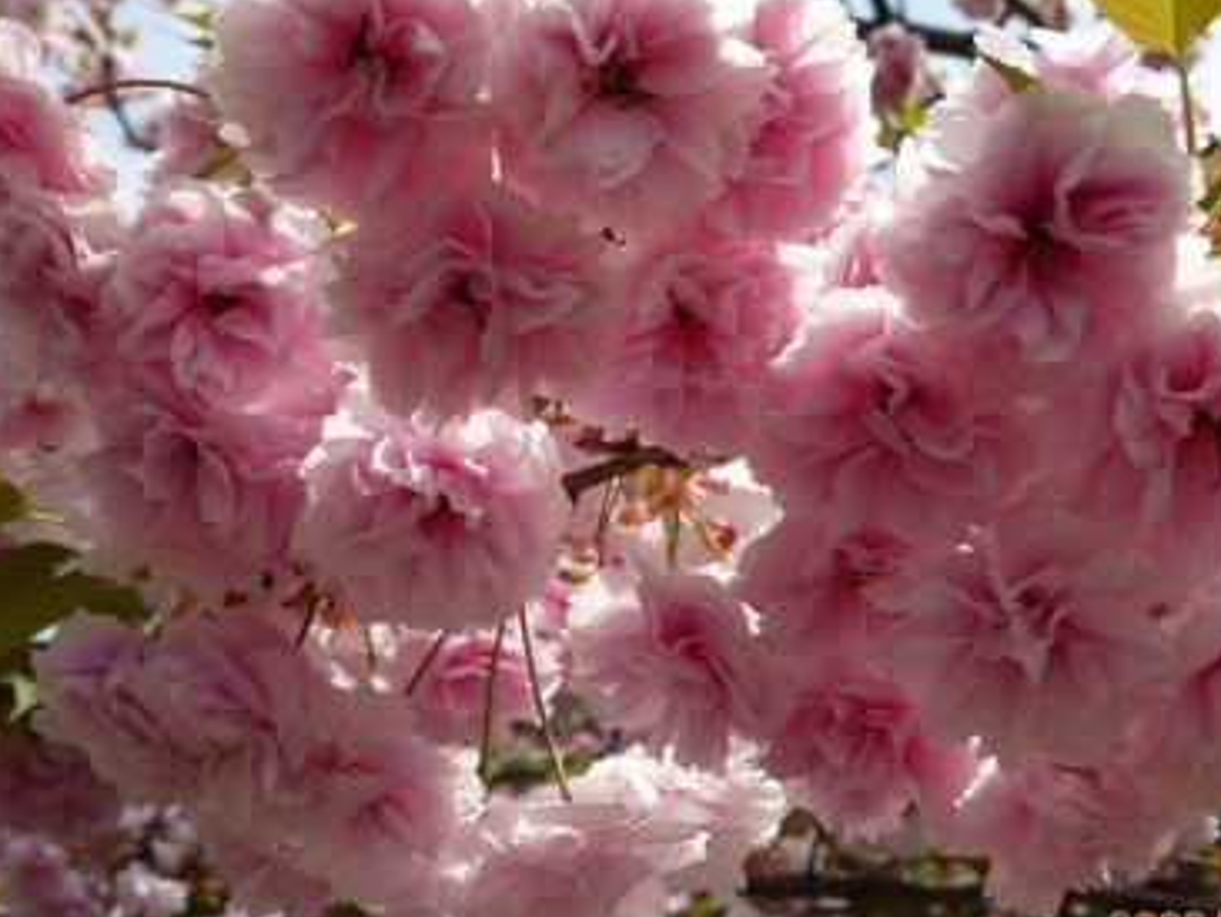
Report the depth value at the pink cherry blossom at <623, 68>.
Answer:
~33.1 cm
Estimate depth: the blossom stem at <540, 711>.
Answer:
~42.5 cm
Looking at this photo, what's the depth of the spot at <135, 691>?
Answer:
~37.8 cm
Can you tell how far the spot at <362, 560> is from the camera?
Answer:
~35.4 cm
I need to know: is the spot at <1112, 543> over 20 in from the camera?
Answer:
No
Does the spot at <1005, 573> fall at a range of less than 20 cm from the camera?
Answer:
No
